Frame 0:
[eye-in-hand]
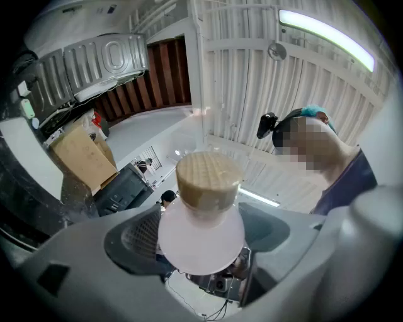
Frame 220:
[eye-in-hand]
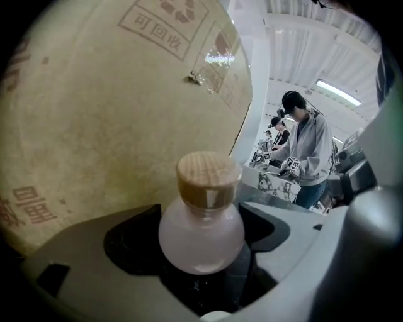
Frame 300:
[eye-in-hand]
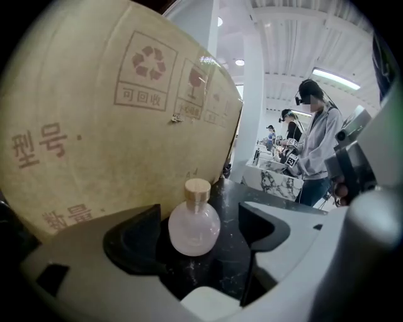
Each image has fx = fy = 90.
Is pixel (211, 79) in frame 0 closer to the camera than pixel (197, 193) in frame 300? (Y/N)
N
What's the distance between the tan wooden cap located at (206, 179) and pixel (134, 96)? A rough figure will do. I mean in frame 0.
2.4 meters
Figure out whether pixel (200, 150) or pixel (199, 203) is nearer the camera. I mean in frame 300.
Pixel (199, 203)
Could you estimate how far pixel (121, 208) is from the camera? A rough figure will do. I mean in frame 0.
1.1 meters
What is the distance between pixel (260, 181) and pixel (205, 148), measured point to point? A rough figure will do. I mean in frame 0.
1.6 meters
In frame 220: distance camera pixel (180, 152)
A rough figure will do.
0.1 meters
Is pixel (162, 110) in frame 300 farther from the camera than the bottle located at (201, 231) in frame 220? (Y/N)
Y
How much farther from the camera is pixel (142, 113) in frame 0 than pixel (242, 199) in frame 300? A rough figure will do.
1.9 meters
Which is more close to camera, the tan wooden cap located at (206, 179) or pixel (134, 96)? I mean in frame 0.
The tan wooden cap located at (206, 179)
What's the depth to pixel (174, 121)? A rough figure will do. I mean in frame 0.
1.5 meters
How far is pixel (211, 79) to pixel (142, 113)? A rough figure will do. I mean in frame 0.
1.9 meters
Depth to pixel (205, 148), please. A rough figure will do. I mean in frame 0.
2.3 meters
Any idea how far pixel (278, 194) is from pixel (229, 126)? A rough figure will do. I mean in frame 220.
0.7 meters
